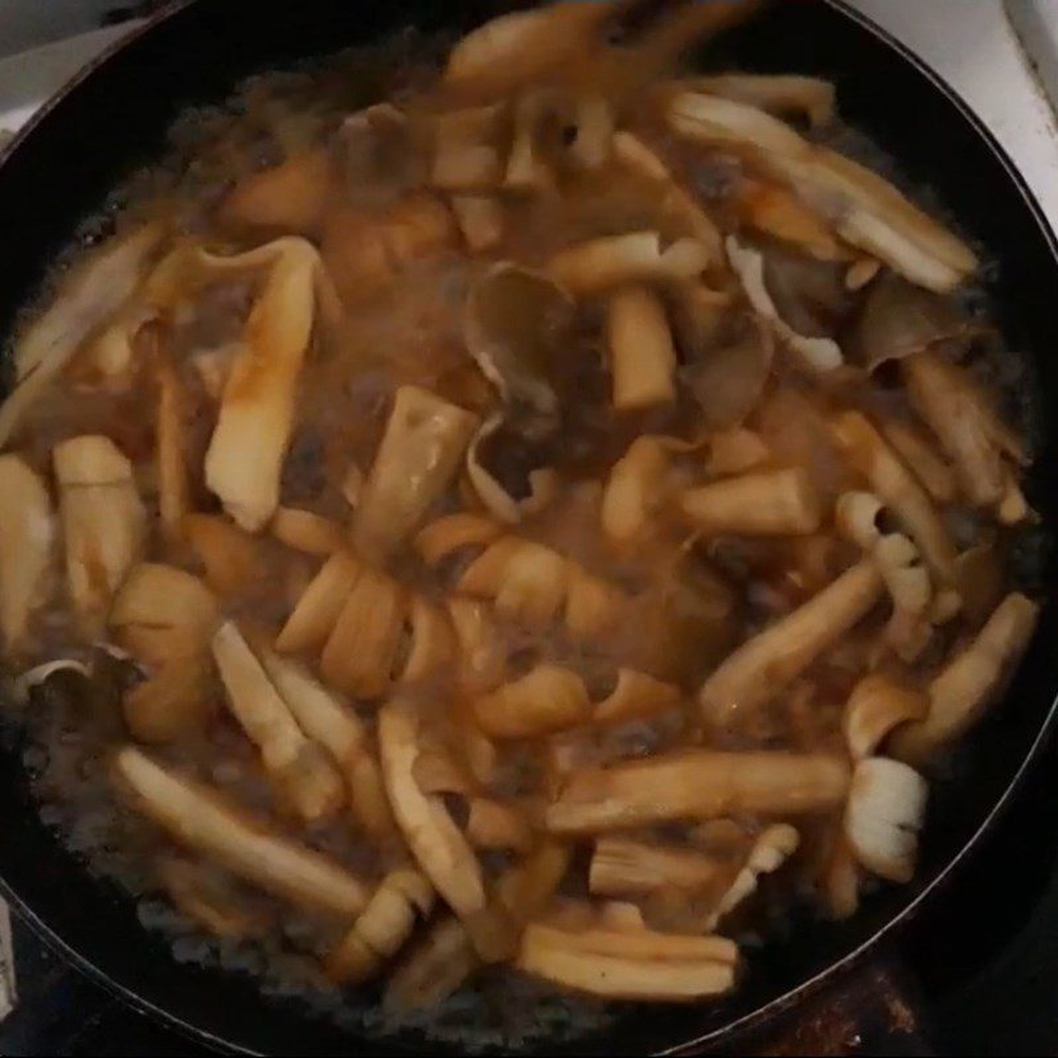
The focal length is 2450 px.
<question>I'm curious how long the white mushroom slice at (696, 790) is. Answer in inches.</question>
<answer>It's 2.5 inches long.</answer>
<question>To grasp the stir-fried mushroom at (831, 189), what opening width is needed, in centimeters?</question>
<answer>1.3 centimeters</answer>
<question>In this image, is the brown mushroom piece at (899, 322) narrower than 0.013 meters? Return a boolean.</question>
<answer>false</answer>
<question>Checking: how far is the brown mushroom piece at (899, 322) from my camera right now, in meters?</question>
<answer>0.544 meters or so.</answer>
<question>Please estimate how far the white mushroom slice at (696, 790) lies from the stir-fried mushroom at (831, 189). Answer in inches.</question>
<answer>5.6 inches or so.</answer>
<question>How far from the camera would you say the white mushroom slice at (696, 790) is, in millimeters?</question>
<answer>Around 518 millimeters.</answer>
